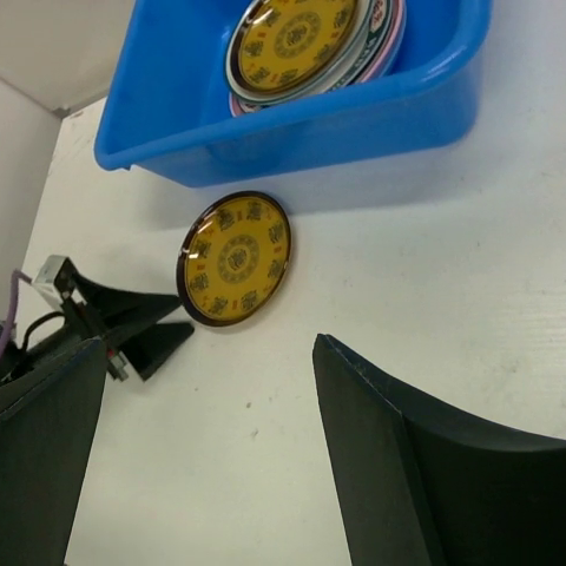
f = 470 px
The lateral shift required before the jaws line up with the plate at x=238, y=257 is 2 cm right.
